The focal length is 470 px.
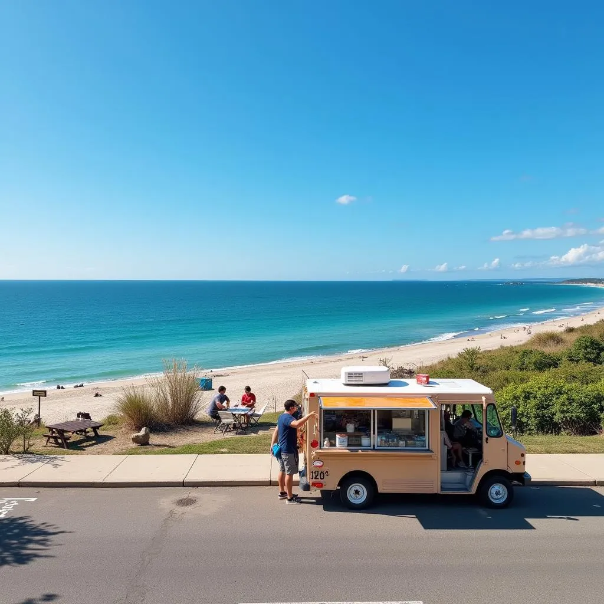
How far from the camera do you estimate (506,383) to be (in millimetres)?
17094

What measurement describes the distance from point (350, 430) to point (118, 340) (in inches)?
1986

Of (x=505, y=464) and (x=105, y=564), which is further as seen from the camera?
(x=505, y=464)

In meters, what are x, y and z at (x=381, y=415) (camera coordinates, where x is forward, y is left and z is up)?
(7.46, -1.25, -1.79)

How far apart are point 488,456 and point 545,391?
23.5 ft

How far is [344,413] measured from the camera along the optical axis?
757 cm

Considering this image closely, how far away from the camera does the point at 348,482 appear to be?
755 cm

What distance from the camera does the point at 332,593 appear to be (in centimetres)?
524

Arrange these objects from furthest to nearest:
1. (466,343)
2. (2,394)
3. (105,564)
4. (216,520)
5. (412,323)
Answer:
(412,323)
(466,343)
(2,394)
(216,520)
(105,564)

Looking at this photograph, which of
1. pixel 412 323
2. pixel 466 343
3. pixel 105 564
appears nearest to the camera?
pixel 105 564

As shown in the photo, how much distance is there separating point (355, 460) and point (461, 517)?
181 centimetres

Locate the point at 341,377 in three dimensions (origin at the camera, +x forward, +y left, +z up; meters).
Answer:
(8.08, -0.68, -1.28)

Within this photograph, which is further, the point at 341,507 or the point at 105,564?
the point at 341,507

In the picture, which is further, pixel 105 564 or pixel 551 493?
pixel 551 493

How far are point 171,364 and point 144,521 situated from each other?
33.3 ft

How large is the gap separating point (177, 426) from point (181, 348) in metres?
35.1

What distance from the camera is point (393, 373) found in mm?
21719

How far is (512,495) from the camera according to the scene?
754cm

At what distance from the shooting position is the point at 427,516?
7305 mm

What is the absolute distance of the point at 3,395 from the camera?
28734mm

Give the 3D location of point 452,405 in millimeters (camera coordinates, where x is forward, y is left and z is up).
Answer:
(8422, -2674, -1844)

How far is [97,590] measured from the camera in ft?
17.2

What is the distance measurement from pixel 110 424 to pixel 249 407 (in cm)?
421
